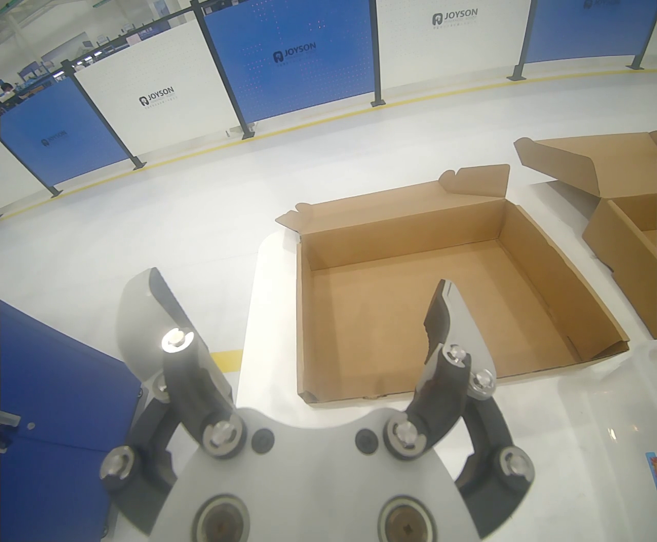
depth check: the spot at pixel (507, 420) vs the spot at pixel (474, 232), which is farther the spot at pixel (474, 232)
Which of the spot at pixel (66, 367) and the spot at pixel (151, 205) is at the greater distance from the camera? the spot at pixel (151, 205)
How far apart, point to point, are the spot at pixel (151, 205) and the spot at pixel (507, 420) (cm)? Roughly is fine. 287 centimeters
